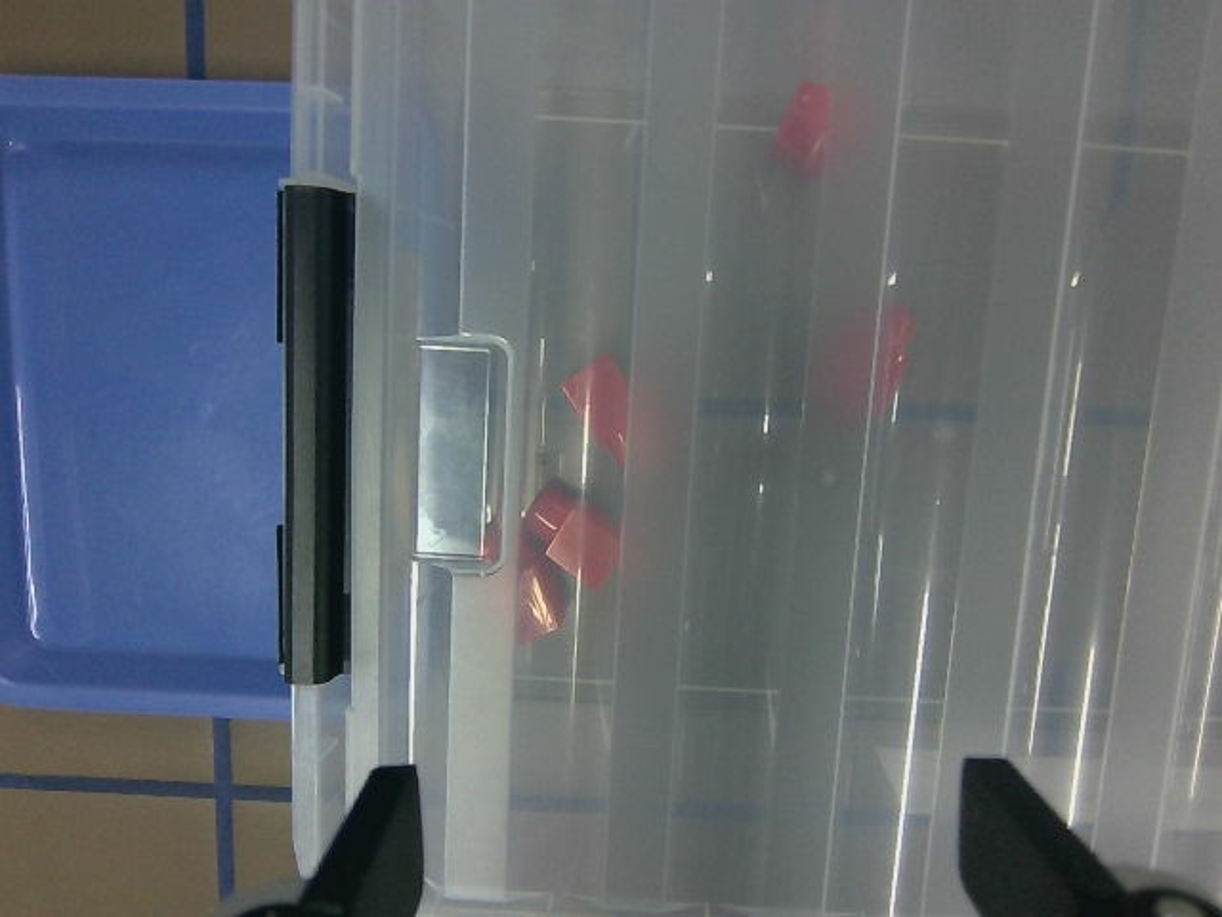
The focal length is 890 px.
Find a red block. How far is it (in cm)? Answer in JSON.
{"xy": [799, 148], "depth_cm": 28.2}
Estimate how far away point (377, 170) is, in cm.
30.5
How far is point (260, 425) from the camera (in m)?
0.482
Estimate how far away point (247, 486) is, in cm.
48.7
